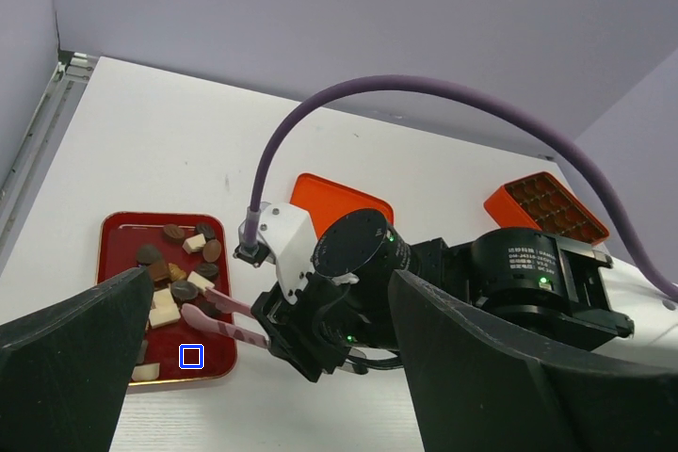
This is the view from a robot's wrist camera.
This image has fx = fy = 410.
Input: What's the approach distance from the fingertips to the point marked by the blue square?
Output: 0.112 m.
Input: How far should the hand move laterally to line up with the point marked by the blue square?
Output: 0.111 m left.
